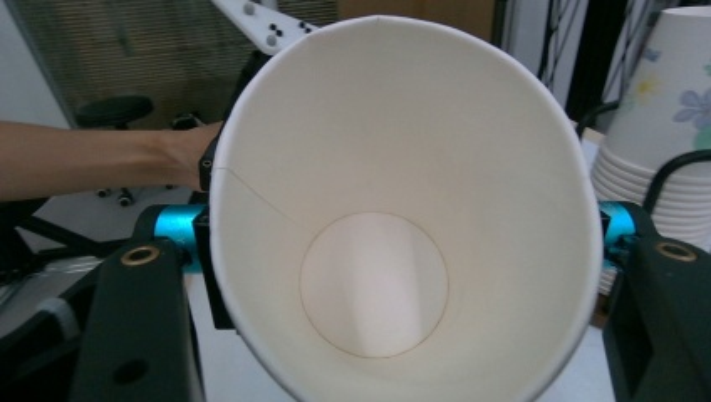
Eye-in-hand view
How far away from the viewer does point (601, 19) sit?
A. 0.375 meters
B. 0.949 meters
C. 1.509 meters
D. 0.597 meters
C. 1.509 meters
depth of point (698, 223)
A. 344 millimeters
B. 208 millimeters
B. 208 millimeters
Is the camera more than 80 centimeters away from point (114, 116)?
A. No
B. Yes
B. Yes
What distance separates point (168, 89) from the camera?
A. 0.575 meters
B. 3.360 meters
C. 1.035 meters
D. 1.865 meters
D. 1.865 meters
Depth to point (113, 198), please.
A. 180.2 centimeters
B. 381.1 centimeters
A. 180.2 centimeters
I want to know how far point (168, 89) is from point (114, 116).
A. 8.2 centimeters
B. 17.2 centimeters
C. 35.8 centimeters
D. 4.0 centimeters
C. 35.8 centimeters
